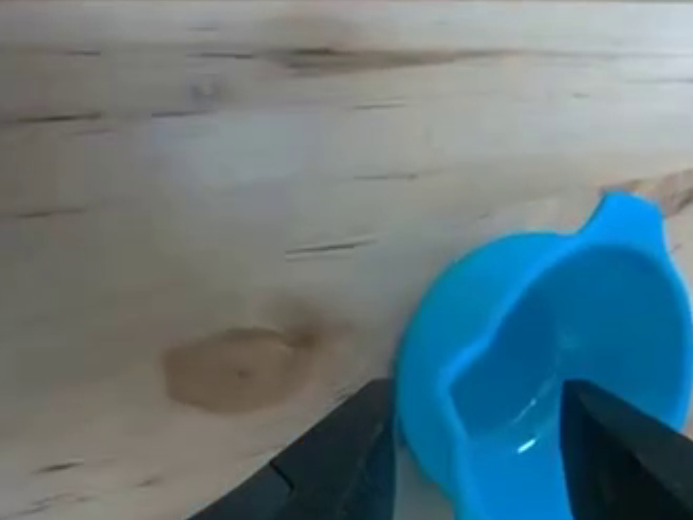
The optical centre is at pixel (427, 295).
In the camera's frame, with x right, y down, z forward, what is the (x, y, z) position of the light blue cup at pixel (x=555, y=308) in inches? (1.2, 0.1, 6.2)
